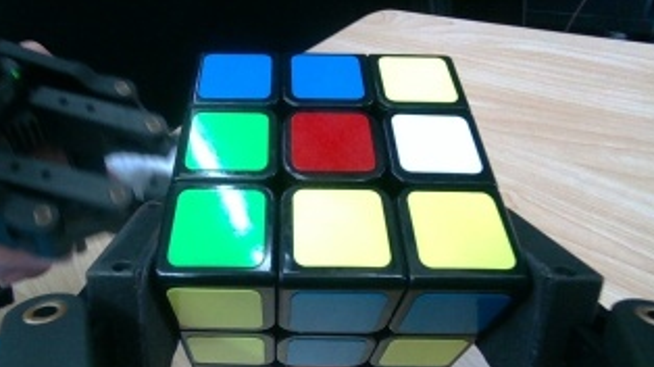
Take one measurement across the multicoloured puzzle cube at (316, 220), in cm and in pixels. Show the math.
Real span ≈ 5.0 cm
Edge pixels: (166, 219), (509, 223)
Span in the image = sqrt((509 - 166)^2 + (223 - 219)^2) = 343 px
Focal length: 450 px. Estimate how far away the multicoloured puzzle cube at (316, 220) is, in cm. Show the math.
Depth = focal length * real span / span in the image = 450 * 5.0 / 343 = 6.6 cm
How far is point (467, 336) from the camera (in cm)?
7.4
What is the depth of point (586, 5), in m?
1.284
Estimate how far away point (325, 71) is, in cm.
8.4
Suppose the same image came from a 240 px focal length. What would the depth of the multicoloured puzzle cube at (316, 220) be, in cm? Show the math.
Depth = focal length * real span / span in the image = 240 * 5.0 / 343 = 3.5 cm
